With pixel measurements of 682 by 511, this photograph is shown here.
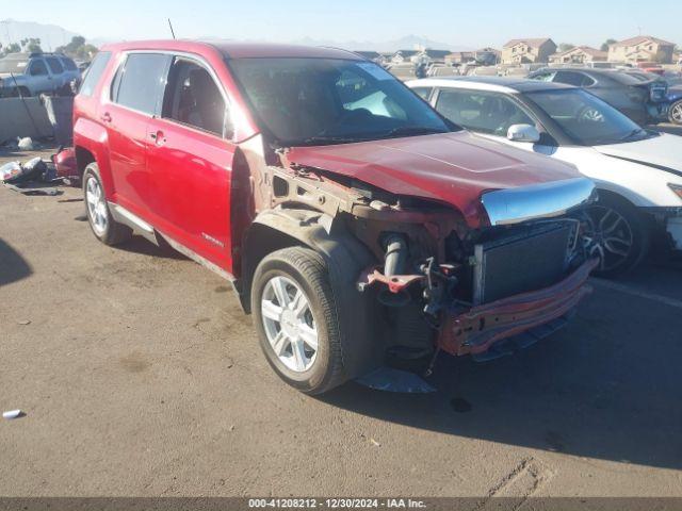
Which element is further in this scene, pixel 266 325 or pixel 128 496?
pixel 266 325

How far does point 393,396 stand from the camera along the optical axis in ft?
12.1

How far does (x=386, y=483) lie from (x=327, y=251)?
1203 mm

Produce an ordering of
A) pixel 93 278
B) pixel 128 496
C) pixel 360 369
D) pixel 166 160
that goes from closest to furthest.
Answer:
pixel 128 496 < pixel 360 369 < pixel 166 160 < pixel 93 278

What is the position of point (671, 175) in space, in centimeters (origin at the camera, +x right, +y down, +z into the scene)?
(289, -70, 528)

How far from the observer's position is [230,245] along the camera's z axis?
4.05 m

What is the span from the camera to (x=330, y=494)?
2.87 metres

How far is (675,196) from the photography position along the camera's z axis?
519cm

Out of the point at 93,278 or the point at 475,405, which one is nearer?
the point at 475,405

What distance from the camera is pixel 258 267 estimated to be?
12.2ft

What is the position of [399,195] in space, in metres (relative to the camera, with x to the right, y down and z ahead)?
(0.31, -0.32, 3.18)

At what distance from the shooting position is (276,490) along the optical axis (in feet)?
9.48

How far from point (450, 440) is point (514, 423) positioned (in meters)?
0.42

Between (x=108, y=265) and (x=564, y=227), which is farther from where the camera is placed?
(x=108, y=265)

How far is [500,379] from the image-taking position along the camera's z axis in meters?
3.88

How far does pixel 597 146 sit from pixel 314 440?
427cm

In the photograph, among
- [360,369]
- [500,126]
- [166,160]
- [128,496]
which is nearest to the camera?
[128,496]

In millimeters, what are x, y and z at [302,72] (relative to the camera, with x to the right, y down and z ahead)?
(-289, -1356, 4484)

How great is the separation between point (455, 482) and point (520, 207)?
56.8 inches

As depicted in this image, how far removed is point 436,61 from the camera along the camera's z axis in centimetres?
4334

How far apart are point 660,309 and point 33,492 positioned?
15.1 ft

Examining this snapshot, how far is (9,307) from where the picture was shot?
4.88 metres

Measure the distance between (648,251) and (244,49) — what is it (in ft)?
13.0
